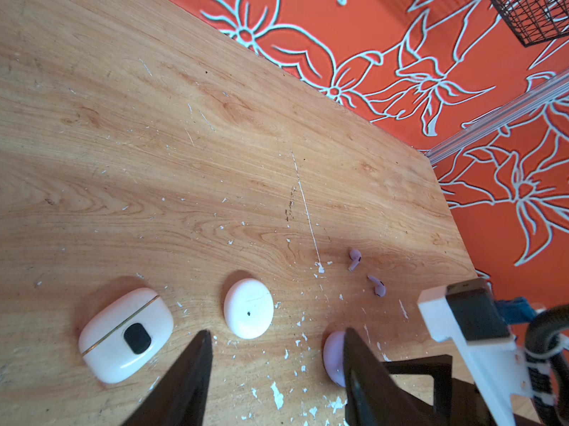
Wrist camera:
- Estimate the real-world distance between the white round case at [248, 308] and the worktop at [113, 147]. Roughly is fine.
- 19 cm
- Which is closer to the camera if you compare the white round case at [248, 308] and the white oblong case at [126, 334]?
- the white oblong case
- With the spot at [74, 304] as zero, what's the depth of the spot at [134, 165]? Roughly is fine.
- 6 cm
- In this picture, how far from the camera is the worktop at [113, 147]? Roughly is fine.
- 22 cm
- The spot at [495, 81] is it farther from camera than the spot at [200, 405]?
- yep
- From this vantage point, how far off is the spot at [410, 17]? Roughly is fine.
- 44 cm
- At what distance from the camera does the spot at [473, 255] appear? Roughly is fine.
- 71 cm
